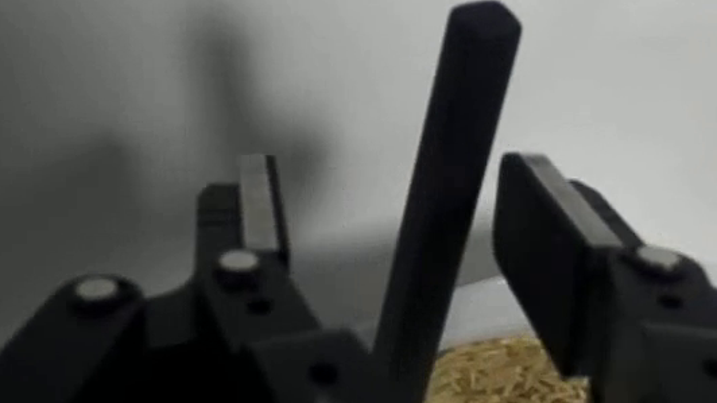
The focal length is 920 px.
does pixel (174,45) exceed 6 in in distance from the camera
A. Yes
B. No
A. Yes
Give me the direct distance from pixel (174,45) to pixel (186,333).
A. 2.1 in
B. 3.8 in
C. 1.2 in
B. 3.8 in
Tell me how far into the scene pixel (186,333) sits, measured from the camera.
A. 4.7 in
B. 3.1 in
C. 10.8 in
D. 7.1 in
A. 4.7 in
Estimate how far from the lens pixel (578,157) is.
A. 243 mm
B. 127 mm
A. 243 mm
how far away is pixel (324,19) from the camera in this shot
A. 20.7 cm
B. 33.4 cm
A. 20.7 cm
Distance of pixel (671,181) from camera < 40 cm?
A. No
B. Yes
B. Yes
